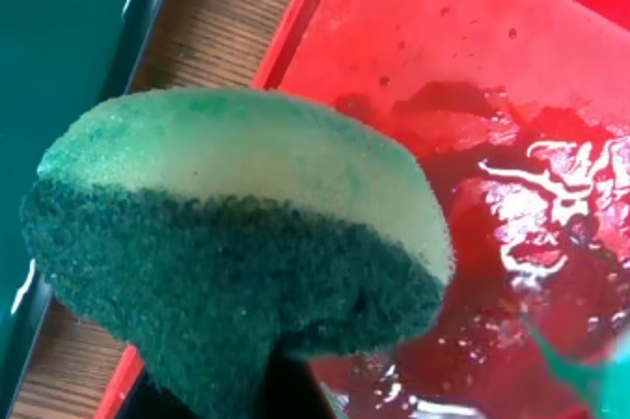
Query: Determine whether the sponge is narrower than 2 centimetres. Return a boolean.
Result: False
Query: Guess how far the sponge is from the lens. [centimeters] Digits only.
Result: 7.6
